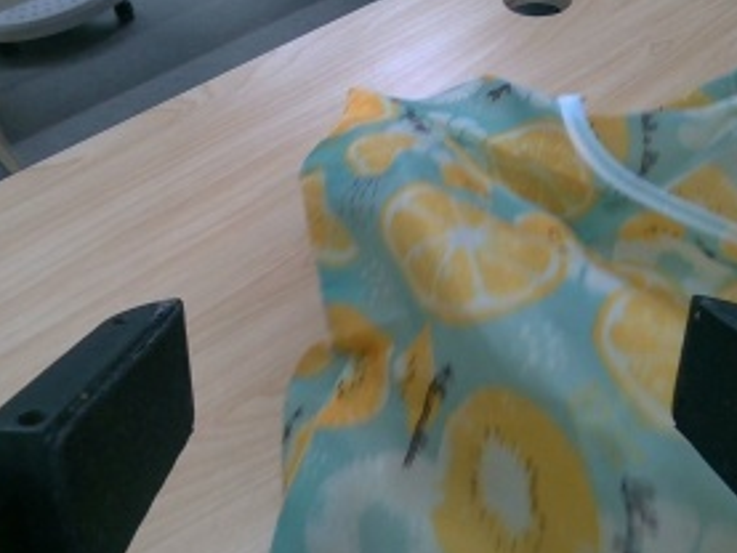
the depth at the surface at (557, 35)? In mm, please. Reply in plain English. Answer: Measured from the camera, the surface at (557, 35) is 392 millimetres away.
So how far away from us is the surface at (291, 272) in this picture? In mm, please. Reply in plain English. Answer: The range from the camera to the surface at (291, 272) is 295 millimetres.
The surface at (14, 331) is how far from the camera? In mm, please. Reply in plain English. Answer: The range from the camera to the surface at (14, 331) is 291 millimetres.
